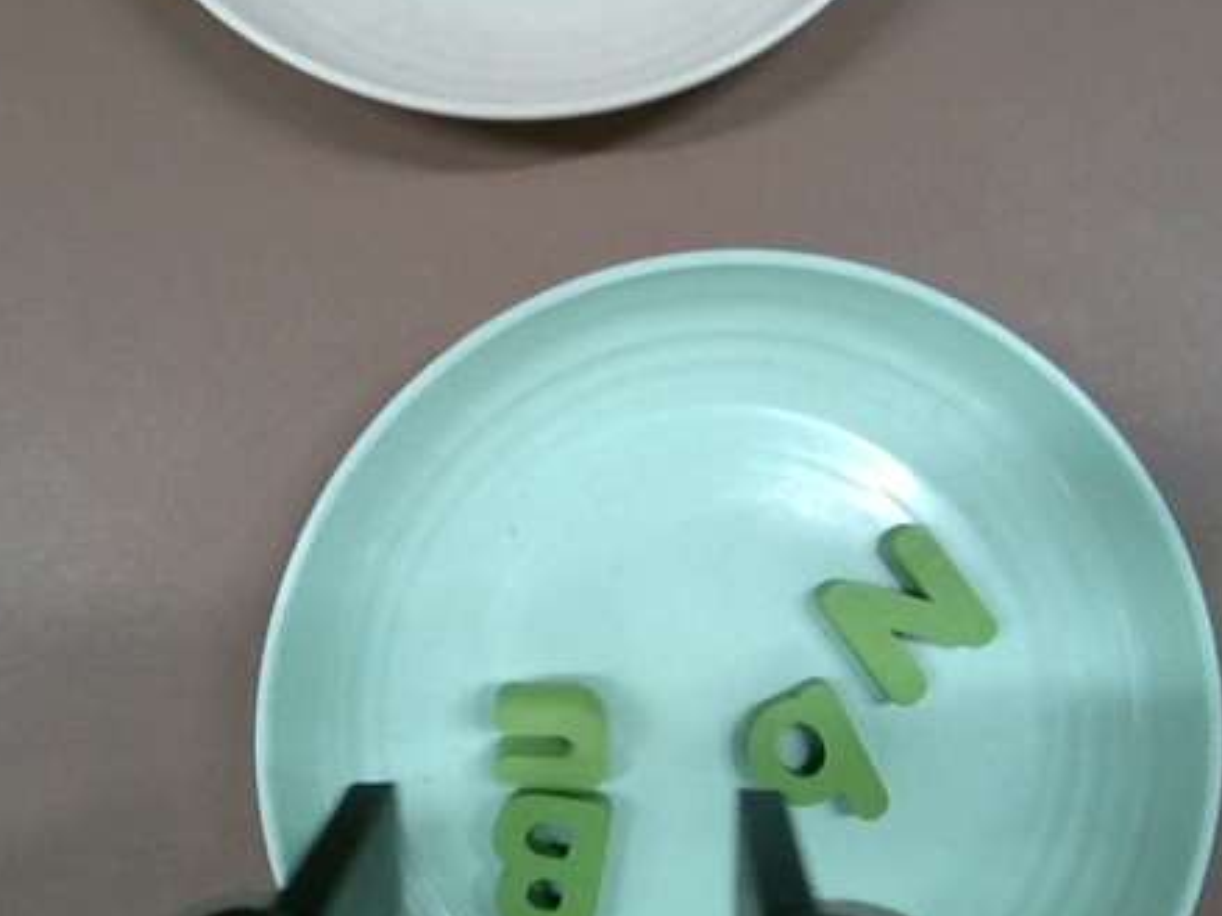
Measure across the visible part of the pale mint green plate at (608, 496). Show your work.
Actual size ≈ 19.4 cm
Edges: (262, 799), (1183, 548)
Apparent size = √((1183 - 262)² + (799 - 548)²) = 955 px
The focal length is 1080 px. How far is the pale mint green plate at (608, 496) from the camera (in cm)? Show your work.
Distance = focal length × actual size / apparent size = 1080 × 19.4 / 955 = 21.9 cm
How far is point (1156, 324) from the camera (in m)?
0.253
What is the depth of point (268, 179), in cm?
24.8
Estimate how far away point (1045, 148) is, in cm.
25.4
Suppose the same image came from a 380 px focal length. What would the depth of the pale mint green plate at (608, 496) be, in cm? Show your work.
Distance = focal length × actual size / apparent size = 380 × 19.4 / 955 = 7.7 cm
